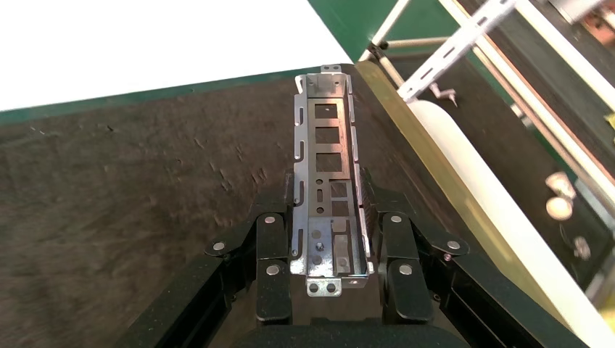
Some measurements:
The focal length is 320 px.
Locate a brass-coloured side strip with one point. 428,152
Work out how far the spot at pixel 533,31 is from the camera's viewpoint. Roughly is fine. 31 inches
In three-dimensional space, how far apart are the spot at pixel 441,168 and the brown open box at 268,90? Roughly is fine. No brown open box in view
